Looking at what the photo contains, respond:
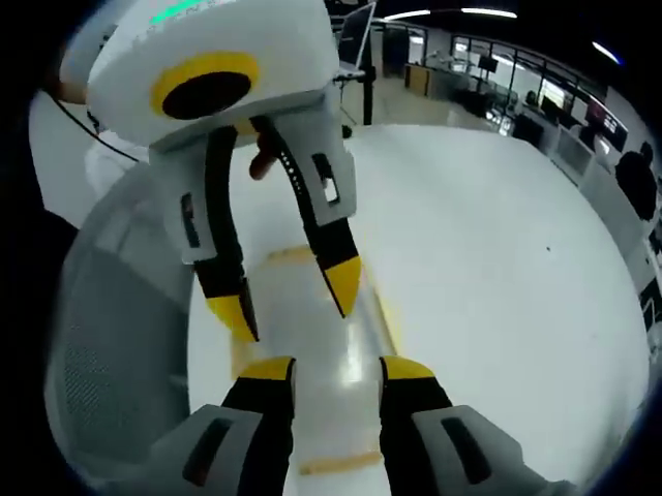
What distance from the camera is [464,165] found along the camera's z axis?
410 mm

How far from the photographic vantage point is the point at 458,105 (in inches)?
126.95

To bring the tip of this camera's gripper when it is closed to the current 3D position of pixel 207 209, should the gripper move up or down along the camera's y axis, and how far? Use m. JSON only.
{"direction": "up", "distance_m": 0.076}

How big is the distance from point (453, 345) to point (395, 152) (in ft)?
1.315

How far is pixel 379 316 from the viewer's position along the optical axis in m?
0.227

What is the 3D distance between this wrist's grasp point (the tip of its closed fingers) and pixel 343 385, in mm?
93

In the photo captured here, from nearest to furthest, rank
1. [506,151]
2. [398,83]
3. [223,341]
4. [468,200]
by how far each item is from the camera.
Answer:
[223,341] < [468,200] < [506,151] < [398,83]

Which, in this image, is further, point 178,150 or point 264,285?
point 264,285

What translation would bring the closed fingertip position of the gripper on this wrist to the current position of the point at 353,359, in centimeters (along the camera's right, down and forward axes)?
(0.7, 5.0, 7.4)

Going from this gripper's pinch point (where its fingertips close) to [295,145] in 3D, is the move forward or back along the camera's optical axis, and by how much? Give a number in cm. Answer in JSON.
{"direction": "back", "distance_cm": 4.2}

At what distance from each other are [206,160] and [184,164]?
11mm

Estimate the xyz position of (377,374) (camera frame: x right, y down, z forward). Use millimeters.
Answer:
(42, 120, 190)

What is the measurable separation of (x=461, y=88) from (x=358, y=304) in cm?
500.4

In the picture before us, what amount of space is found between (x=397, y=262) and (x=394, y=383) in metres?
0.199

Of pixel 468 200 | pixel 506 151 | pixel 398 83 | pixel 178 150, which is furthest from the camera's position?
pixel 398 83

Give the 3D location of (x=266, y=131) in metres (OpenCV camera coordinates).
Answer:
(-0.032, -0.057, 0.086)

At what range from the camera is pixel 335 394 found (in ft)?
0.593

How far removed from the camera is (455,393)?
0.549 feet

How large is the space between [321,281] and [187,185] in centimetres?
19.4

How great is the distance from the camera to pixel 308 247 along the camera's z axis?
285 millimetres

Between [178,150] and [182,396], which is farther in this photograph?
[182,396]

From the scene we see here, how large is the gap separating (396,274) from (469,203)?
0.215 meters

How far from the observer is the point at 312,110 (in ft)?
0.259

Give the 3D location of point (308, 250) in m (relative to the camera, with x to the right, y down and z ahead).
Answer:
(-0.034, -0.004, 0.282)

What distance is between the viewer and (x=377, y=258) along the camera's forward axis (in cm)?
27.0

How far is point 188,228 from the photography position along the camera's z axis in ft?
0.295

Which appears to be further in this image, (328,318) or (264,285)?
(264,285)
